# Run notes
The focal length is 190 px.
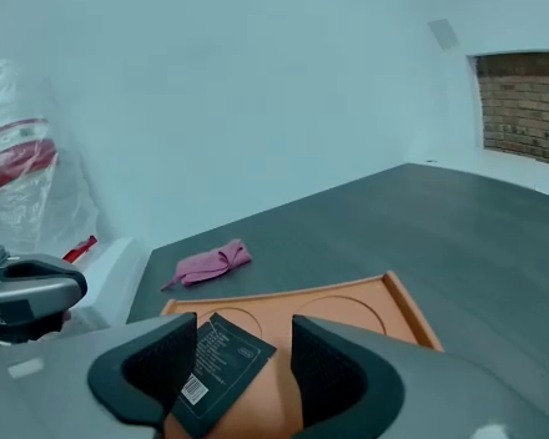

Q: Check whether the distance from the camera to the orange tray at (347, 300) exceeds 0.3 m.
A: no
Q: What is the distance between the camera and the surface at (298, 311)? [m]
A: approximately 0.163 m
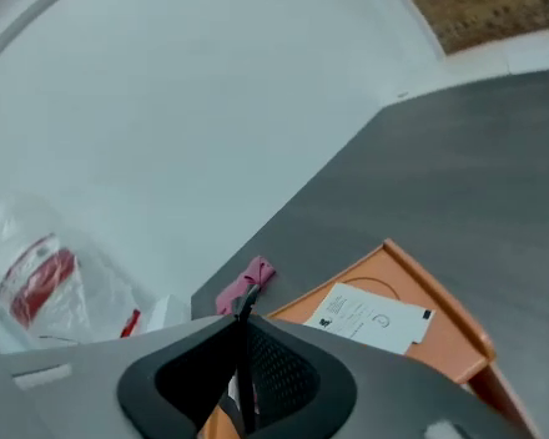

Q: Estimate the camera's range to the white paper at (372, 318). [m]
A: approximately 0.135 m
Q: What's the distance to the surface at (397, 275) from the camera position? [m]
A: approximately 0.156 m
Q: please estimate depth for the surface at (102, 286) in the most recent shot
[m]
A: approximately 0.290 m
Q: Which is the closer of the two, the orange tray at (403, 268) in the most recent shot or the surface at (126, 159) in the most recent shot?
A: the orange tray at (403, 268) in the most recent shot
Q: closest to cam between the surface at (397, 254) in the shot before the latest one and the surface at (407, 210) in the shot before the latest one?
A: the surface at (397, 254) in the shot before the latest one
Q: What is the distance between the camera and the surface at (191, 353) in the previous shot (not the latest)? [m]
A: approximately 0.078 m
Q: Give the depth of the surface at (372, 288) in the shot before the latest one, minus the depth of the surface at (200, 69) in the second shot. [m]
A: -0.308 m
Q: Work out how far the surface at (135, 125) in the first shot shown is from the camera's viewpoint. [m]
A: approximately 0.395 m
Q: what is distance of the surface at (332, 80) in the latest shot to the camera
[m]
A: approximately 0.669 m
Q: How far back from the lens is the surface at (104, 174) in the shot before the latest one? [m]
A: approximately 0.396 m
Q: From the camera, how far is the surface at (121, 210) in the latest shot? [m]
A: approximately 0.447 m
